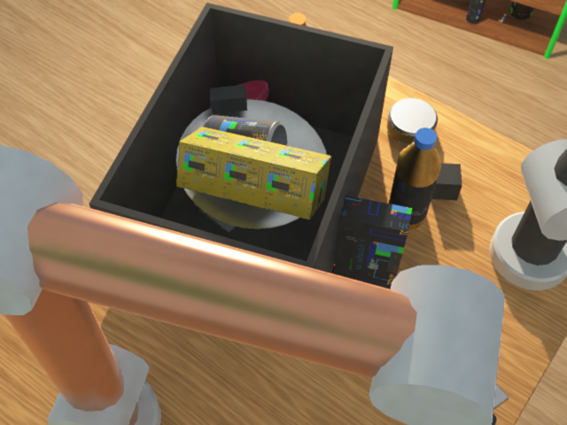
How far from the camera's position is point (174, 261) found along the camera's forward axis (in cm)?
55.6

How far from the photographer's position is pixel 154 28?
2.77 m

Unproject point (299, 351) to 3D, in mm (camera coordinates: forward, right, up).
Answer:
(564, 12, -107)

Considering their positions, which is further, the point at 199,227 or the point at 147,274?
the point at 199,227

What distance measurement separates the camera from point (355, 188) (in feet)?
3.71

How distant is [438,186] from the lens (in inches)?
46.30

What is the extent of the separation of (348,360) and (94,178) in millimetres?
1957

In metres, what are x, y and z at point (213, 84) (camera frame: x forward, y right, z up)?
(1.259, -0.119, 0.220)

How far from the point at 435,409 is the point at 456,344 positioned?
0.184ft

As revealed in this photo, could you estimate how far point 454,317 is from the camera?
55.2cm

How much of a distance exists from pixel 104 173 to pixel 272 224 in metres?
1.46

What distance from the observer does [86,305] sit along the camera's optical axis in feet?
2.33

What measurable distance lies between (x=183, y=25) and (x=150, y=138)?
1835 mm

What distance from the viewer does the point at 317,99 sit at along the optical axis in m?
1.23

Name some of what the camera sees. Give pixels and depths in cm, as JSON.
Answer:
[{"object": "block", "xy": [229, 99], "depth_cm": 110.9}, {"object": "box", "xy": [371, 241], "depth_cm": 101.9}]

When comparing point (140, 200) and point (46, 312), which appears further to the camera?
point (140, 200)

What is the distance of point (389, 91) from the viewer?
1.34 m

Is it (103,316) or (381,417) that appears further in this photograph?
(103,316)
